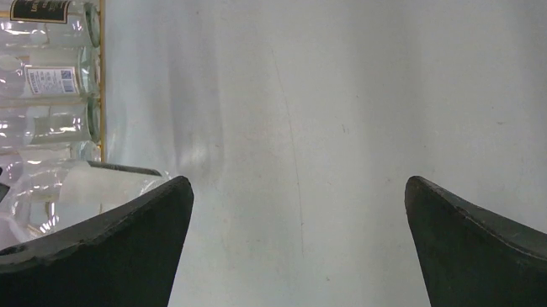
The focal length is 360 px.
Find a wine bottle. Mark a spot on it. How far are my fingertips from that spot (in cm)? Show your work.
Where the fingertips would meet: at (296, 182), depth ≈ 14.9 cm
Wine bottle: at (39, 121), depth ≈ 57.6 cm
Ahead = object depth - fingertip depth = 57.6 - 14.9 = 42.7 cm
Right of the fingertips ≈ -41.6 cm
Down from the fingertips ≈ -4.5 cm
Distance = sqrt(ahead^2 + right^2 + down^2) = sqrt(42.7^2 + (-41.6)^2 + (-4.5)^2) = 59.8 cm
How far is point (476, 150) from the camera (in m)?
0.329
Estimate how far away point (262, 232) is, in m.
0.442
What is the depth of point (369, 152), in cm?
38.2
